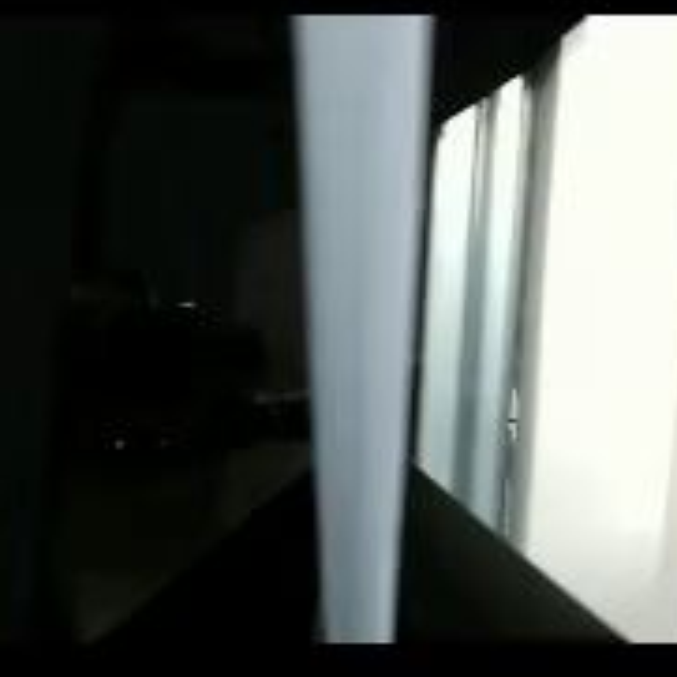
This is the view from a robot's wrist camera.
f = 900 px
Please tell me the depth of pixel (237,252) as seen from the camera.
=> 30.1 centimetres
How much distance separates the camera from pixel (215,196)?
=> 29.8 centimetres
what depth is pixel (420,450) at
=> 32.7 centimetres
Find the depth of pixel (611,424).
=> 34.6 centimetres
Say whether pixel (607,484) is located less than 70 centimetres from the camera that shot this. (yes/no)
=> yes
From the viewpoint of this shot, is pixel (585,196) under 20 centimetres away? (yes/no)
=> no
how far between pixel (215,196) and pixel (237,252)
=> 2.0 centimetres
